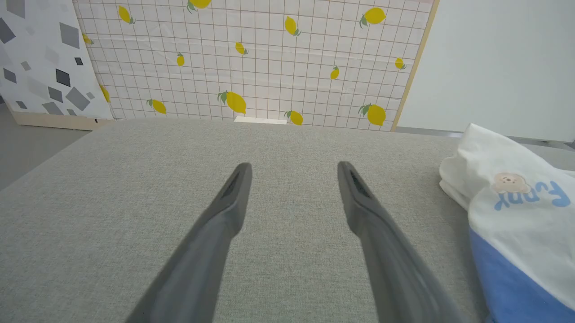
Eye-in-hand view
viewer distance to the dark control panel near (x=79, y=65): no dark control panel visible
can see the lemon-patterned panel: yes
estimated depth of pixel (x=347, y=179): 93 mm
